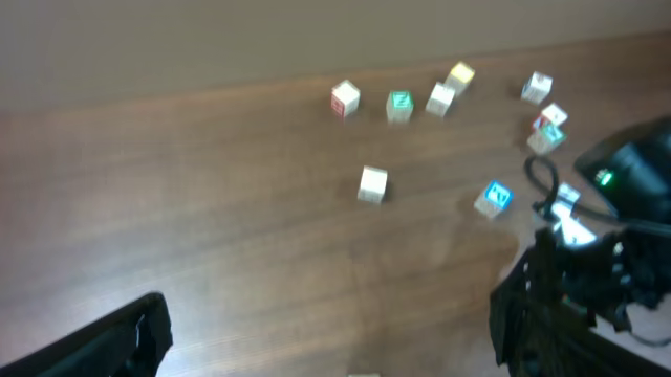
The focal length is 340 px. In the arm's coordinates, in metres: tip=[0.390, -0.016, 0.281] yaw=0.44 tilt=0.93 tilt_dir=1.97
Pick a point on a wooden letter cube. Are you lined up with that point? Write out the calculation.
Wooden letter cube: pixel (346, 94)
Spot straight below the gripper: (318, 347)
Error right in the image ≈ 0.028 m
Error up in the image ≈ 0.321 m
Image right, in the arm's axes = (cos(yaw), sin(yaw)) = (cos(0.44), sin(0.44)) = (0.905, 0.426)
Image up, in the arm's axes = (-sin(yaw), cos(yaw)) = (-0.426, 0.905)
Move = error right · image right + error up · image up = 0.028 · (0.905, 0.426) + 0.321 · (-0.426, 0.905) = (-0.111, 0.302) m
New position = tip + move = (0.390, -0.016) + (-0.111, 0.302) = (0.279, 0.286) m
Distance to move = √((-0.111)² + 0.302²) = 0.322 m
Lined up (within 0.02 m)? 0.322 ≥ 0.02, so no
